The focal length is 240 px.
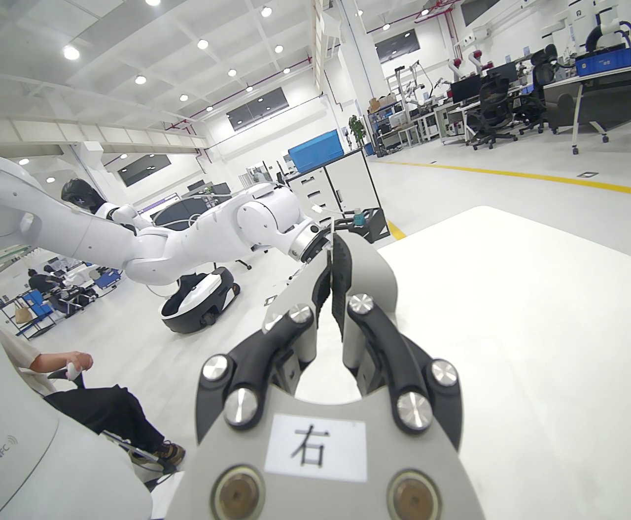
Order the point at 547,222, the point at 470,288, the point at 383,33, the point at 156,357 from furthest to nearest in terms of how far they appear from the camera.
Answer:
1. the point at 383,33
2. the point at 156,357
3. the point at 547,222
4. the point at 470,288

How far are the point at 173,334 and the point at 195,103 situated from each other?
654.0 cm

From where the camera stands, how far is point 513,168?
2.431 meters

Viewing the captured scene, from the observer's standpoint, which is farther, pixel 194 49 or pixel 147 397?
pixel 194 49

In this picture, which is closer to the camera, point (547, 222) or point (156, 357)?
point (547, 222)

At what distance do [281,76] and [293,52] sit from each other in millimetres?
675

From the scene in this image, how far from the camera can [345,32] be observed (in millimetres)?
4967

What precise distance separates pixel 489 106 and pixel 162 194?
7.727 meters

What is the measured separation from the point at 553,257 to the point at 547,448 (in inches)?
11.98

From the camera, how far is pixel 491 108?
3.343 meters

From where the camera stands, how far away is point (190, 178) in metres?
6.680

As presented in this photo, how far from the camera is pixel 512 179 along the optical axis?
87.21 inches

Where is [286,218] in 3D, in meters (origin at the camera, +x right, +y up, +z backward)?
(-0.050, 0.047, -0.402)

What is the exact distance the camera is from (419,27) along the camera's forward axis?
6.063 m

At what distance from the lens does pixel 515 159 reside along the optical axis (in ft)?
8.599

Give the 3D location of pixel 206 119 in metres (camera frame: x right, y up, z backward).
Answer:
(-3.115, 3.602, -6.521)

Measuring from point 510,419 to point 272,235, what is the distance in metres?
0.384

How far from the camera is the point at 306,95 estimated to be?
21.211 ft

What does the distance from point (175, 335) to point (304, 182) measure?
2.191m

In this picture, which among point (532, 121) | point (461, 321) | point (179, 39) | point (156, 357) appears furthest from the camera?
point (179, 39)

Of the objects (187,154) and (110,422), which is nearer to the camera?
(110,422)

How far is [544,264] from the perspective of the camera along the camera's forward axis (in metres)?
0.358

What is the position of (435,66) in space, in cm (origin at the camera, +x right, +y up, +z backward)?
(336.3, 506.5, -636.8)
